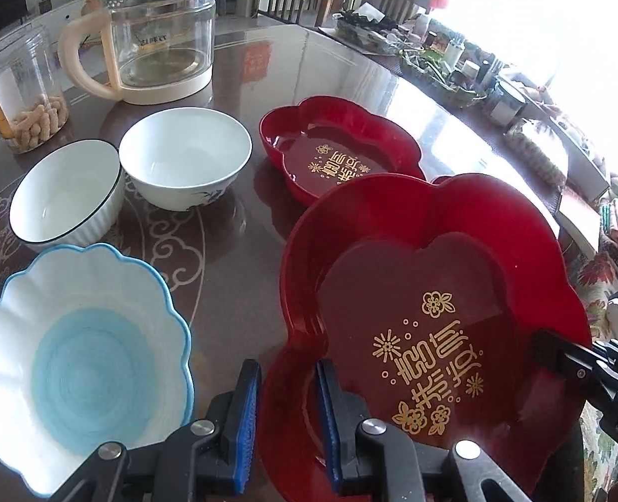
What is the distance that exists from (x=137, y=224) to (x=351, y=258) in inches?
7.82

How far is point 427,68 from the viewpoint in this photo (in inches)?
24.59

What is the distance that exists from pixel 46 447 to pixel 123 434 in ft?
0.23

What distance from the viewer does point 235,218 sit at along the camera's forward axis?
274 millimetres

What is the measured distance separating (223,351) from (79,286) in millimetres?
122

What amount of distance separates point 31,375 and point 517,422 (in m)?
0.34

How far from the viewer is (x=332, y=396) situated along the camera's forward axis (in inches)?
3.49

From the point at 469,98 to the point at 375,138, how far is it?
467mm

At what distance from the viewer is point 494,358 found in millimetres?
144

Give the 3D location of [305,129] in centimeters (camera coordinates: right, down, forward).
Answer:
(-0.3, -14.2, 34.1)

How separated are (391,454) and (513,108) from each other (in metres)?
0.92

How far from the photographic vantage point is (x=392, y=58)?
0.75 meters

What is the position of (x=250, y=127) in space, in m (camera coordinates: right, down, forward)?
(-0.067, -0.151, 0.348)

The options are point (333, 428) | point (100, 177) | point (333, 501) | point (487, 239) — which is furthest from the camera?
point (100, 177)

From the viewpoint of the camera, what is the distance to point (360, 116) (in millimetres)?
349

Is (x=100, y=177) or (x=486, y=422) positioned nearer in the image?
(x=486, y=422)

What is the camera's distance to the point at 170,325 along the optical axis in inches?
6.76

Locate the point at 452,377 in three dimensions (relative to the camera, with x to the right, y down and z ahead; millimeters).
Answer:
(77, 63, 139)

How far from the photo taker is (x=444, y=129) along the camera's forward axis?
1.495 feet

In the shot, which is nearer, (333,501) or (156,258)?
(333,501)

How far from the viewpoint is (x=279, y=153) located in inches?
10.76

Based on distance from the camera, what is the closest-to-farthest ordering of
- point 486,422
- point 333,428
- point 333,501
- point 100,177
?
1. point 333,428
2. point 333,501
3. point 486,422
4. point 100,177

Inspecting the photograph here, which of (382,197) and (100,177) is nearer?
(382,197)
